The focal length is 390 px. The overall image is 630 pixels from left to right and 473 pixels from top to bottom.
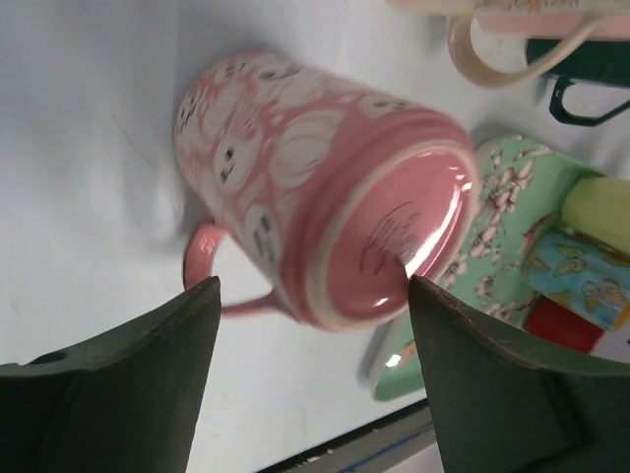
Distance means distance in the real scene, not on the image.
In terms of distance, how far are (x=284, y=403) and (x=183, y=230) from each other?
0.213 meters

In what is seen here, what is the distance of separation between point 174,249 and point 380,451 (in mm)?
465

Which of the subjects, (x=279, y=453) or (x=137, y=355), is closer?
(x=137, y=355)

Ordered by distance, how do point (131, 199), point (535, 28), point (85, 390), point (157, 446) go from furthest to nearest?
point (535, 28)
point (131, 199)
point (157, 446)
point (85, 390)

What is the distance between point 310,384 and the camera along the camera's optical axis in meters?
0.361

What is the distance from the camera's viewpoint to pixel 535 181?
41.3 cm

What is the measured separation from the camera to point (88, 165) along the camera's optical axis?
17.2 cm

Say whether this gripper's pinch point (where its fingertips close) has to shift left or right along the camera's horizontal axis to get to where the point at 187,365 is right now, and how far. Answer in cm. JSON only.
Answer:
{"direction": "left", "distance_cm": 3.6}

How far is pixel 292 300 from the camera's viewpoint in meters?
0.122

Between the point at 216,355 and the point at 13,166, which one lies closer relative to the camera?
the point at 13,166

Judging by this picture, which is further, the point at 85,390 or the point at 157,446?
the point at 157,446

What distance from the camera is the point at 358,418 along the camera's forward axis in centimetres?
45.6

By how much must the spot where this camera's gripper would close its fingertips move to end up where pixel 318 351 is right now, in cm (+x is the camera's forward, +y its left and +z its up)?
(19.3, -0.2, -8.2)

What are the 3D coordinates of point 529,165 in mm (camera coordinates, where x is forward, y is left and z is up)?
(388, -214, 76)

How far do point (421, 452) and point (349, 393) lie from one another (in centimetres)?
33.1

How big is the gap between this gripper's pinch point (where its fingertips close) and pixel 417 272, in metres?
0.041

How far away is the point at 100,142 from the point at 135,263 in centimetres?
6.7

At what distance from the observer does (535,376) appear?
0.062m

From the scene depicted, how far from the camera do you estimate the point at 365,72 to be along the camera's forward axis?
0.231 metres

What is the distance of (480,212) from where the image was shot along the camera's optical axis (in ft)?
1.239

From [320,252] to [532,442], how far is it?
0.068 meters

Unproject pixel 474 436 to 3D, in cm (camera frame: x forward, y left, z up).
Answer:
(8.7, -3.6, -4.5)

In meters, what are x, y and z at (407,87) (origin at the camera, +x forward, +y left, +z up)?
(0.254, -0.059, 0.101)

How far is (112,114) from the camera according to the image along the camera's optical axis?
16.8 cm

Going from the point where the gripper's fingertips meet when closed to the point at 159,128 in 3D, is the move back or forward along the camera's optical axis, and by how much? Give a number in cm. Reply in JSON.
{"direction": "forward", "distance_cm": 3.2}

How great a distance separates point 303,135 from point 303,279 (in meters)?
0.045

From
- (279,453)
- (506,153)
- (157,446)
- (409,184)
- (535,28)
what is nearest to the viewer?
(157,446)
